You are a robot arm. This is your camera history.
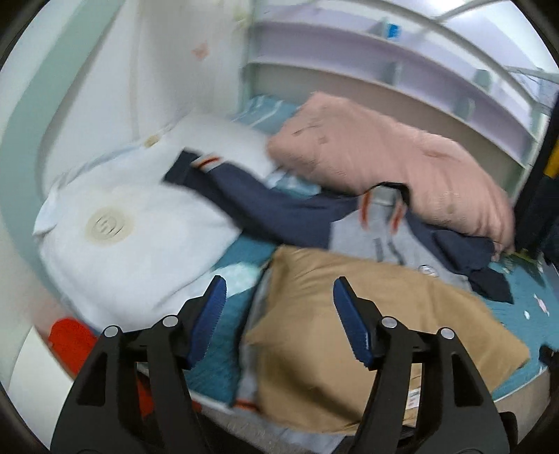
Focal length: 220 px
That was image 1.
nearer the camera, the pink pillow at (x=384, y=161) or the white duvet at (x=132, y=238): the white duvet
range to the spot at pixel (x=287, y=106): 38.9 inches
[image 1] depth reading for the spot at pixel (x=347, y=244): 17.6 inches
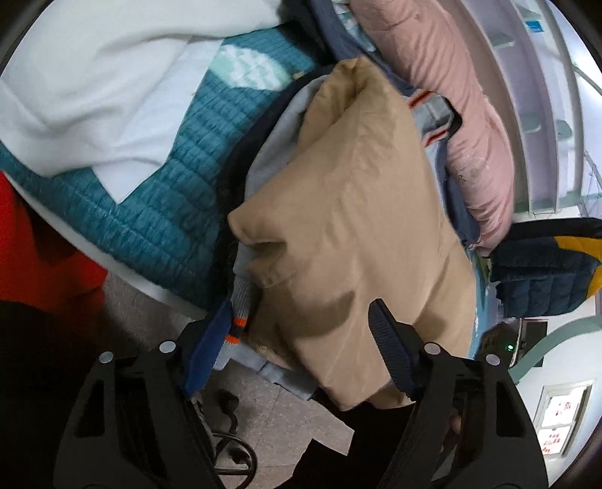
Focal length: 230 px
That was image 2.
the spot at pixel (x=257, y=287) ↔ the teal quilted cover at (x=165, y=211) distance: 2.9 inches
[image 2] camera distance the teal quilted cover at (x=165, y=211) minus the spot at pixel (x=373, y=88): -0.9 inches
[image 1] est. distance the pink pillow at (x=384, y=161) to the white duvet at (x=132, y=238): 23.7 inches
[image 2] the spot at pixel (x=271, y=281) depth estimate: 4.4 inches
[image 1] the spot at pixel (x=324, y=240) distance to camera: 17.2 inches
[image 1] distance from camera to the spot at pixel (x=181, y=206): 14.2 inches
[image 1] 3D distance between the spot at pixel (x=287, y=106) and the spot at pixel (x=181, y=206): 34.6 inches
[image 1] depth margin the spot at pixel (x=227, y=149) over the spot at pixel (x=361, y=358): 18.1 inches
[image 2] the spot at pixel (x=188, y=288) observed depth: 5.3 inches
